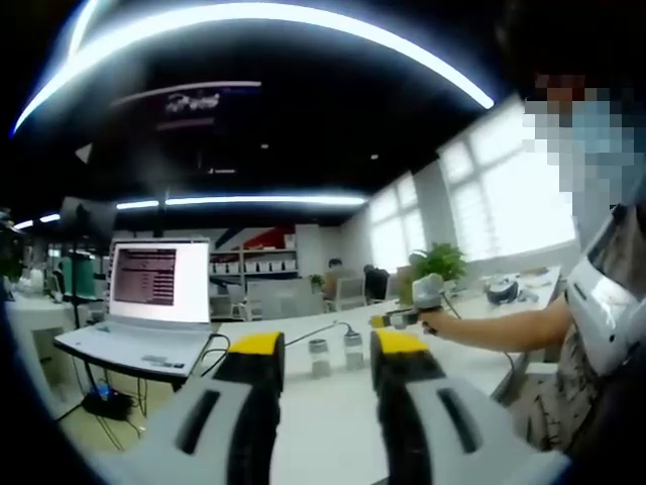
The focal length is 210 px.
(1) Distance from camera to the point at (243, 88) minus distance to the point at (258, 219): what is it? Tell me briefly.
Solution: Roughly -5.00 m.
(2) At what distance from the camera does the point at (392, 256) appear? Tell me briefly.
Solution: 4.13 m from the camera.
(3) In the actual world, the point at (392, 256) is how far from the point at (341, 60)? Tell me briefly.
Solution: Around 3.54 m, point to point.
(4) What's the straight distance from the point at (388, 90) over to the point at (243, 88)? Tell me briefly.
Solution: Around 2.20 m, point to point.
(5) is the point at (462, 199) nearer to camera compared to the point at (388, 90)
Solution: nope
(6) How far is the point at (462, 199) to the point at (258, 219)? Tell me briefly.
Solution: 4.81 m or so.
